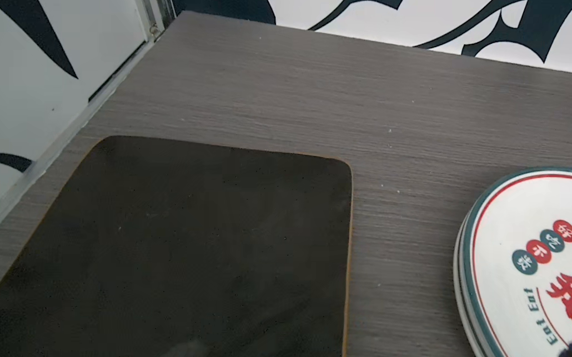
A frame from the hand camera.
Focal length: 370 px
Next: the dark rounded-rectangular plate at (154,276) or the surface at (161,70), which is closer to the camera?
That would be the dark rounded-rectangular plate at (154,276).
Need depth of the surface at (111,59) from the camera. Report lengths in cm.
I'd say 51.2 cm.
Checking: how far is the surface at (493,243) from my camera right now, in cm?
About 24.0 cm from the camera.
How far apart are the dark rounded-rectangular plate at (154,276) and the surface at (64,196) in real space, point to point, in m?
~0.093 m
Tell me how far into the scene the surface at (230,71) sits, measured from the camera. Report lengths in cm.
I'd estimate 43.3 cm.
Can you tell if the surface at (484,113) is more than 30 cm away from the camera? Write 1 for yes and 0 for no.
1
